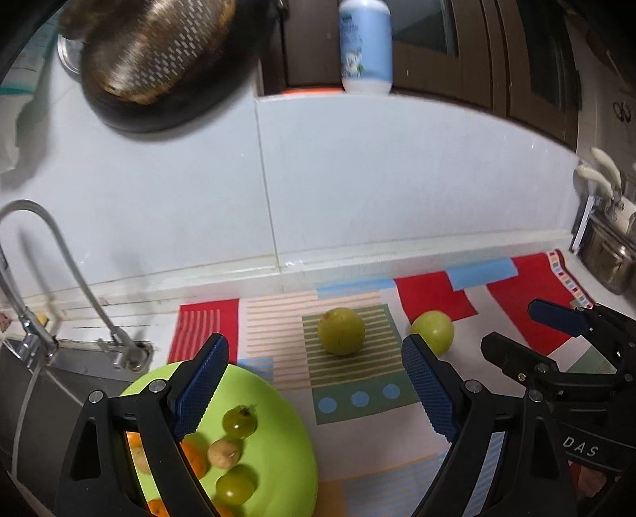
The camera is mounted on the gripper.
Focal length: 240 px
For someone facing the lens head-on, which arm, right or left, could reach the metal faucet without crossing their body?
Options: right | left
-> right
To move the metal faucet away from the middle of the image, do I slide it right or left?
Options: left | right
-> left
